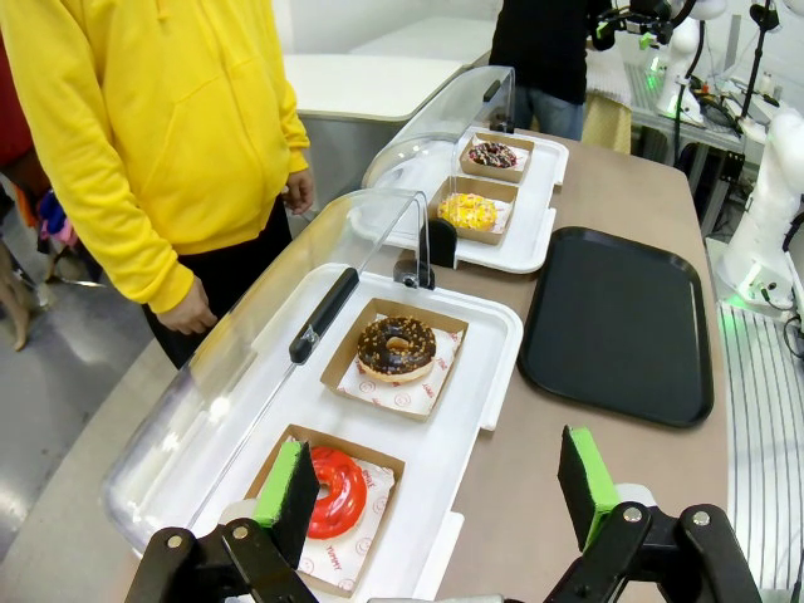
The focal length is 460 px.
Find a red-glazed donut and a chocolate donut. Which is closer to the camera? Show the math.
Red-glazed donut: at (336, 511), depth ≈ 38.4 cm
Chocolate donut: at (395, 346), depth ≈ 52.9 cm
Comparison: 38.4 < 52.9
Closer to the camera: red-glazed donut
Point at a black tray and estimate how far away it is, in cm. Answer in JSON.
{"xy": [616, 329], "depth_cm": 57.4}
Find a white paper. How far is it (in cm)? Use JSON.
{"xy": [415, 398], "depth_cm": 50.4}
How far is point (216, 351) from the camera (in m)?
0.508
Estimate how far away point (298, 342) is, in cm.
31.0
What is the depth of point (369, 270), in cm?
66.2
